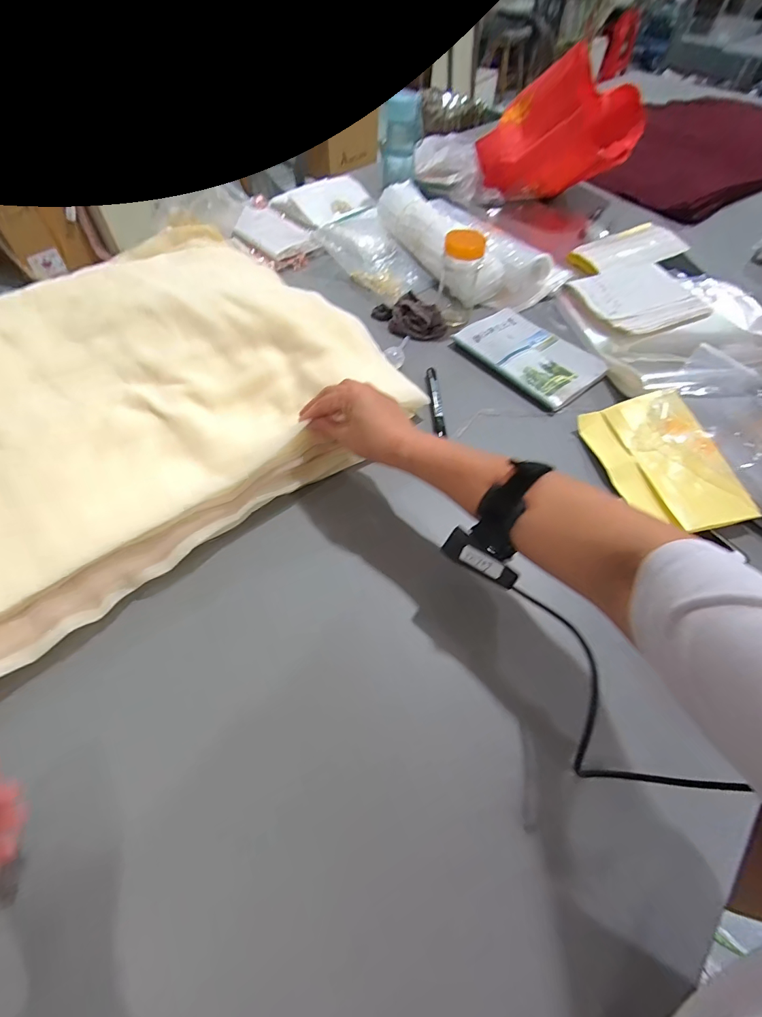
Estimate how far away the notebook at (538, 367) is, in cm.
66.2
